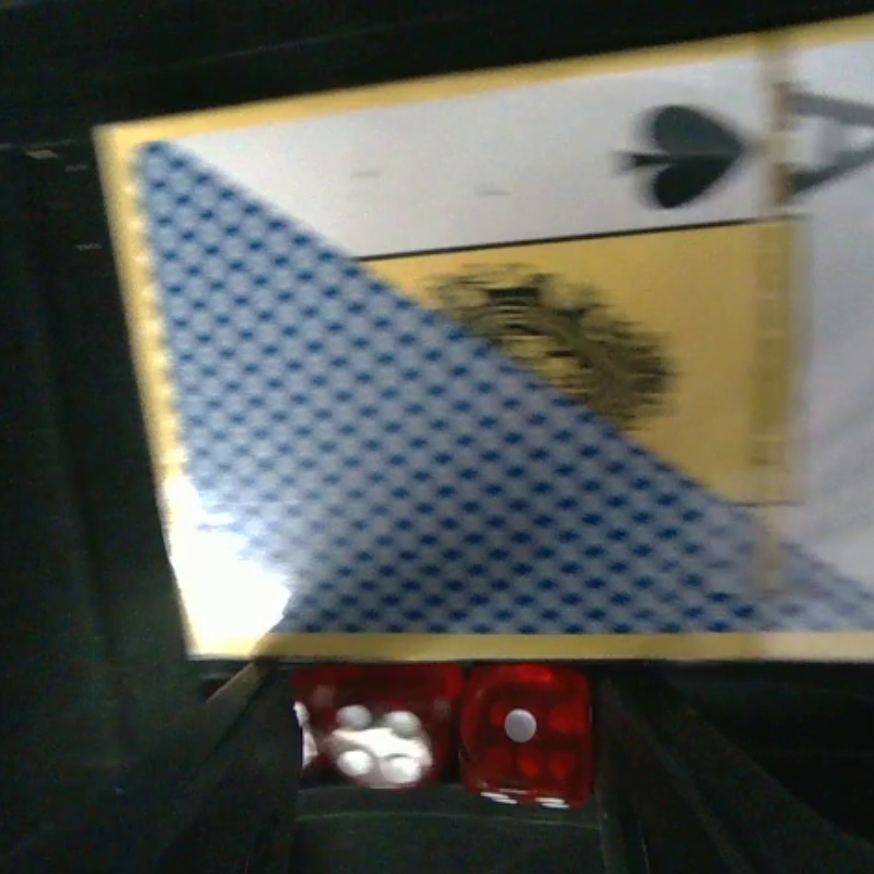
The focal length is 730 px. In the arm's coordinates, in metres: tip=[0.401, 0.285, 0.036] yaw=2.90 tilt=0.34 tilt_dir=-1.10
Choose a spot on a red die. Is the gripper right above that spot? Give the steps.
Red die: at (529, 713)
Where the gripper would land: (445, 696)
Error right in the image: about 0.012 m
Error up in the image: about -0.001 m
Image right, in the arm's axes = (cos(yaw), sin(yaw)) = (cos(2.90), sin(2.90)) = (-0.971, 0.239)
Image up, in the arm's axes = (-sin(yaw), cos(yaw)) = (-0.239, -0.971)
Move = error right * image right + error up * image up = 0.012 * (-0.971, 0.239) + (-0.001) * (-0.239, -0.971) = (-0.011, 0.004) m
Target = tip + move = (0.401, 0.285) + (-0.011, 0.004) = (0.390, 0.289) m
Distance to move = sqrt((-0.011)^2 + 0.004^2) = 0.012 m
Lined up (within 0.02 m)? 0.012 < 0.02, so yes
